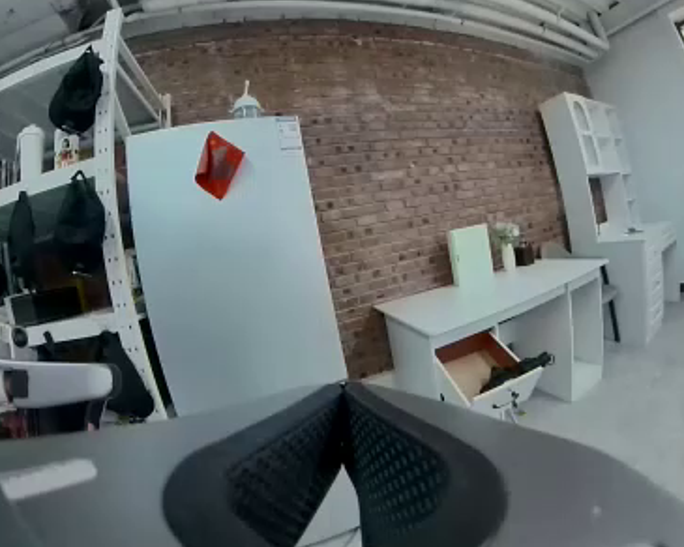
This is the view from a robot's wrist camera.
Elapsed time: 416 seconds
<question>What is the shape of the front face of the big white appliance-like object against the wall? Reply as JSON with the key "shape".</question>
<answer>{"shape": "rectangle"}</answer>
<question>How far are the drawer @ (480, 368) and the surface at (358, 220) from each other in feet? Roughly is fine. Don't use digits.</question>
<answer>three feet</answer>
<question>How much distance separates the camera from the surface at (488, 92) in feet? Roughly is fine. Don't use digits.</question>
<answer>six feet</answer>
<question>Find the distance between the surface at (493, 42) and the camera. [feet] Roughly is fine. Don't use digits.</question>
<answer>six feet</answer>
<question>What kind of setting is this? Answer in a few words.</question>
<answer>A room with a brick wall</answer>
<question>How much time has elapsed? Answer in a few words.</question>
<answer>416 seconds</answer>
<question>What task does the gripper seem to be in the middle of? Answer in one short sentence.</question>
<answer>It seems to be approaching a white desk with an open drawer, perhaps to handle the dark item in it.</answer>
